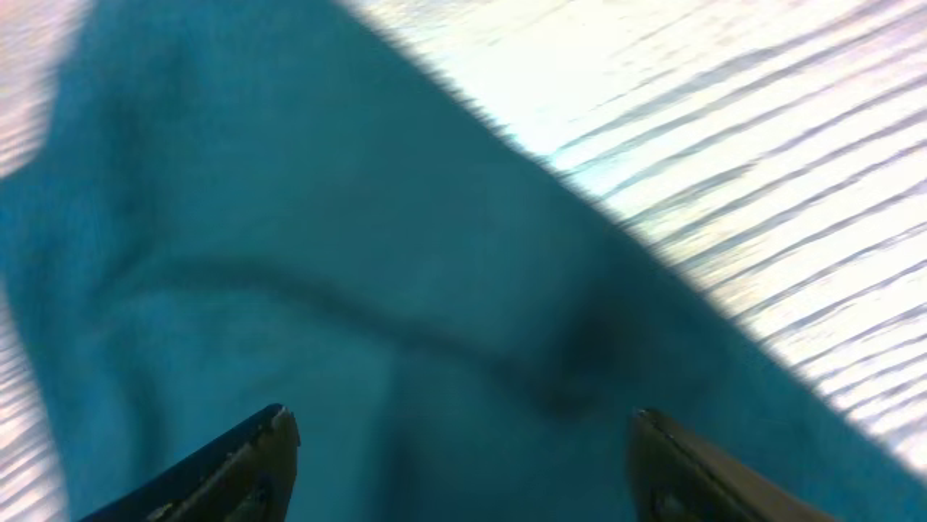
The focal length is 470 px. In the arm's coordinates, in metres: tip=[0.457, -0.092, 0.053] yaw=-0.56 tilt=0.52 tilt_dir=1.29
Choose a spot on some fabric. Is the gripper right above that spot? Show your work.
Fabric: pixel (284, 241)
Going straight down, the gripper lands at: (487, 379)
Offset right in the picture ≈ -0.074 m
Offset up in the picture ≈ 0.046 m
Picture right, in the arm's axes = (cos(yaw), sin(yaw)) = (cos(-0.56), sin(-0.56)) = (0.847, -0.531)
Picture up, in the arm's axes = (-sin(yaw), cos(yaw)) = (0.531, 0.847)
Move = offset right × picture right + offset up × picture up = -0.074 × (0.847, -0.531) + 0.046 × (0.531, 0.847) = (-0.038, 0.078) m
Target = tip + move = (0.457, -0.092) + (-0.038, 0.078) = (0.419, -0.014) m
Length of the move = √((-0.038)² + 0.078²) = 0.087 m
Lined up (within 0.02 m)? 0.087 ≥ 0.02, so no
